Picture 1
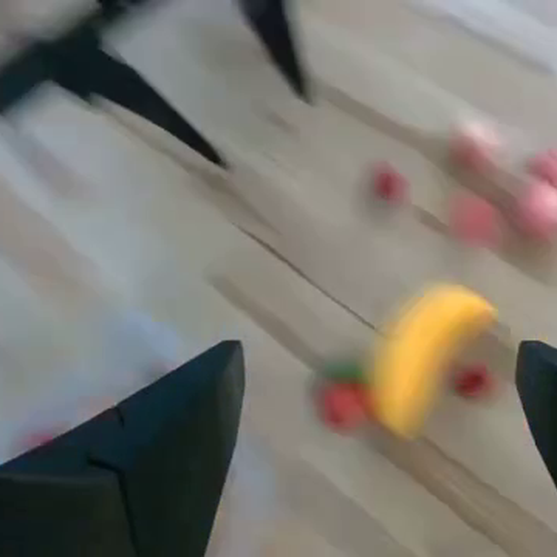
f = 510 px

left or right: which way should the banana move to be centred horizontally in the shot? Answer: left
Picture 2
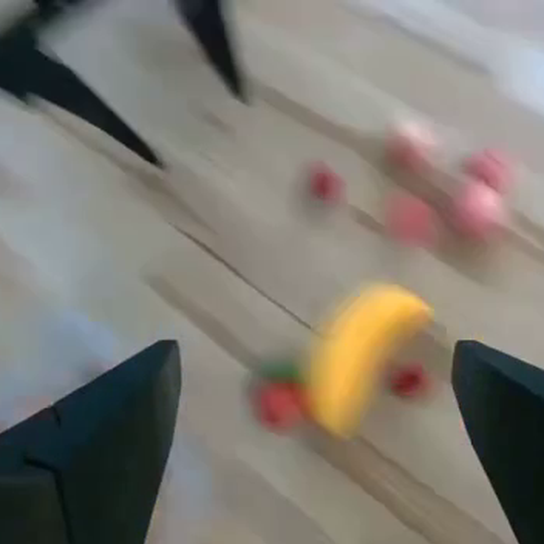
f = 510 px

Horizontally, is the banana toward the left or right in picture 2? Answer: right
